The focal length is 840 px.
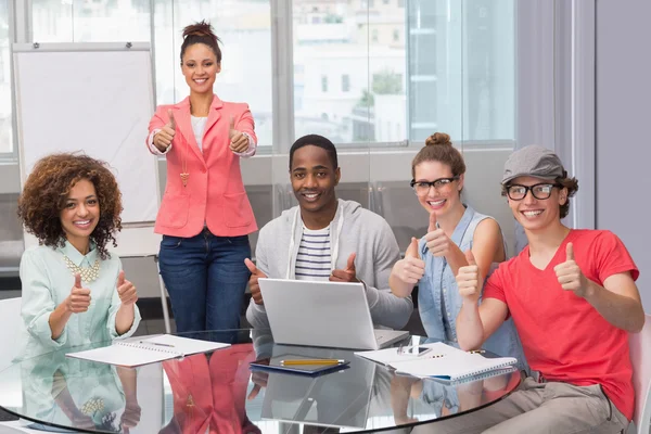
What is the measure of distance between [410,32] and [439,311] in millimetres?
2695

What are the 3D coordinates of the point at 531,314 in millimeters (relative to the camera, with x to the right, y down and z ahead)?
(551, 260, 2244)

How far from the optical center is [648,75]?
356 centimetres

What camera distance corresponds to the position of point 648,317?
2.09 meters

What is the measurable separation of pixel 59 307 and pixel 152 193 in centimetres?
223

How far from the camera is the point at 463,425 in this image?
6.52 feet

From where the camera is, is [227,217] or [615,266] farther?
[227,217]

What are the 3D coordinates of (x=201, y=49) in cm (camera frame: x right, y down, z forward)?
(-49, -66, 328)

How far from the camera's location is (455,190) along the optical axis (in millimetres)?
2635

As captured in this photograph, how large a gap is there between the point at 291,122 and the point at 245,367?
3.31 m

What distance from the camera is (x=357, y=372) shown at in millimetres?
1927

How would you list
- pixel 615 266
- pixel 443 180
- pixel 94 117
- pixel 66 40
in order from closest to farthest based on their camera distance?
pixel 615 266, pixel 443 180, pixel 94 117, pixel 66 40

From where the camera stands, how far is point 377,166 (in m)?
5.10

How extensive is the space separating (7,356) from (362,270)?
3.68 ft

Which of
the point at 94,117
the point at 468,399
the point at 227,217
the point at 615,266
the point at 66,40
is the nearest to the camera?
the point at 468,399

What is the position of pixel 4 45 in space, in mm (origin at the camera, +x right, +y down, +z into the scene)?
(-2091, -1122, 5461)

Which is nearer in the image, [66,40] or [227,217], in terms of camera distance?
[227,217]

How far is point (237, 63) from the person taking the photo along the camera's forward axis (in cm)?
564

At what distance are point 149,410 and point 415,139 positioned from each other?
3652 millimetres

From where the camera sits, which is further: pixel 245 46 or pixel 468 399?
pixel 245 46

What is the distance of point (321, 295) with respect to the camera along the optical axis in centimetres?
213

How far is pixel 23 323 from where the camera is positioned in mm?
2434

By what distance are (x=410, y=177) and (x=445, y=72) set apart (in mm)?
687
